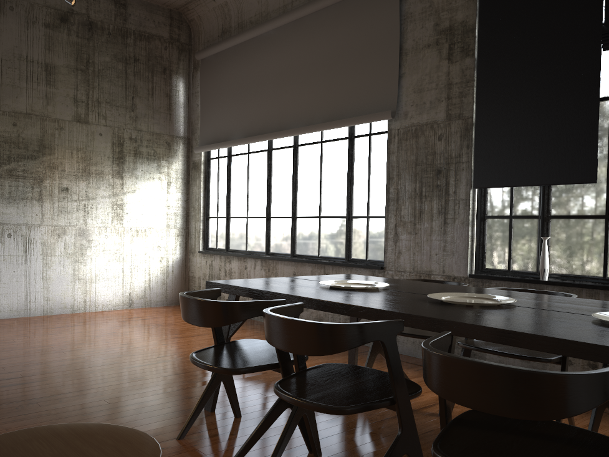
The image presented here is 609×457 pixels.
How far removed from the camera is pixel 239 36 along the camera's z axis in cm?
872

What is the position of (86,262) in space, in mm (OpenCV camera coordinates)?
(-3524, 555, 8906)

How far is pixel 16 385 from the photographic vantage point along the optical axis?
4.77 metres

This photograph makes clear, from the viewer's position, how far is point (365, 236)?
699 centimetres

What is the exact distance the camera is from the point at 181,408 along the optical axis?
4.27 meters

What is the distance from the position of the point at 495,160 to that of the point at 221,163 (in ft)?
17.0

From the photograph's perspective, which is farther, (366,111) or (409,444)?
(366,111)

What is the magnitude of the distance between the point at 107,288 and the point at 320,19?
5.40 m

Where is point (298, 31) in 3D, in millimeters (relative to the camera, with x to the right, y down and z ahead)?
(-88, -2754, 7817)

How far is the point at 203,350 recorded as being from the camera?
3752 mm

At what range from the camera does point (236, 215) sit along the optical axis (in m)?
9.16

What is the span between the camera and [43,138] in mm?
8473

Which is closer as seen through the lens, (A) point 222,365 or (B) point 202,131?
(A) point 222,365

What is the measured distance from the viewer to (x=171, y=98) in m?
9.87

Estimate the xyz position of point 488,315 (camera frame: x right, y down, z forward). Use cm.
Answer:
(94, 45, 282)

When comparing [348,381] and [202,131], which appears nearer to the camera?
[348,381]

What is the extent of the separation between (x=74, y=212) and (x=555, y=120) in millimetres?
7026

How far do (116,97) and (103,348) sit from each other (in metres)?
4.66

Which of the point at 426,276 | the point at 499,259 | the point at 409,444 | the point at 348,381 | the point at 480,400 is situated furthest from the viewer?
the point at 426,276

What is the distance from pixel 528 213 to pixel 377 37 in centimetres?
285

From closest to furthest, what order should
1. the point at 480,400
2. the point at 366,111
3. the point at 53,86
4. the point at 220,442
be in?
the point at 480,400 → the point at 220,442 → the point at 366,111 → the point at 53,86

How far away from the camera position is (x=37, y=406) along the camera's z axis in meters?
4.23

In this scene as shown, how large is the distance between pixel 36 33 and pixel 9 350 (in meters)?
4.92
